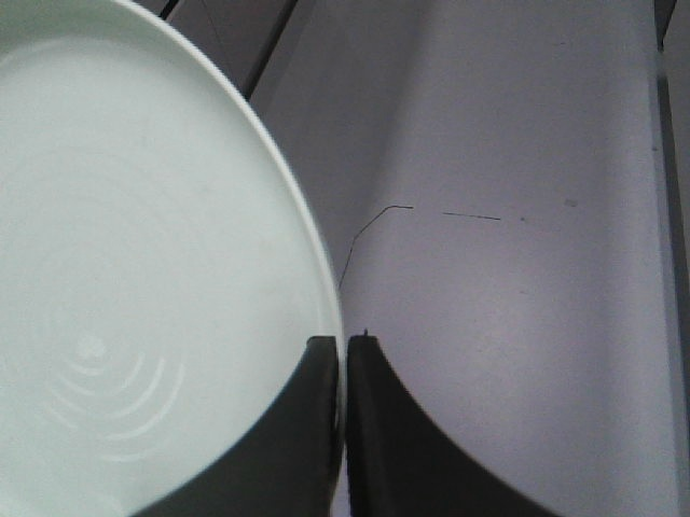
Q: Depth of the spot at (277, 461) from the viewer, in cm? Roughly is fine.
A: ~7 centimeters
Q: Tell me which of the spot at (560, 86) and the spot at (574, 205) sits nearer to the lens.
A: the spot at (574, 205)
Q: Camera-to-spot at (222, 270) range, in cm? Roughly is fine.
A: ~15 centimeters
